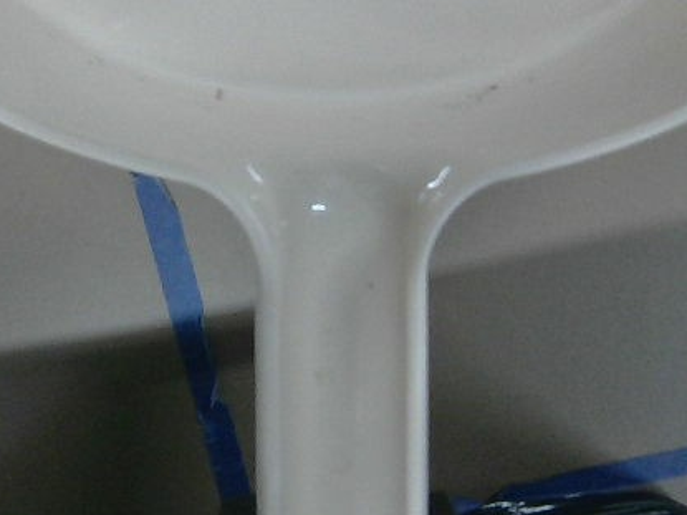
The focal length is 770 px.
Of the two, the point at (96, 310) and the point at (300, 338), the farther is the point at (96, 310).
Taking depth into account, the point at (300, 338) and the point at (96, 310) are 10 cm apart.
The camera sees the point at (472, 245) at a depth of 22 cm.
In this image, the depth of the point at (154, 260) is roughly 21 cm.
The estimated depth of the point at (282, 312) from the camera is 14 cm.
When the point at (552, 62) and the point at (363, 252) are compared by camera distance, the farther is the point at (552, 62).
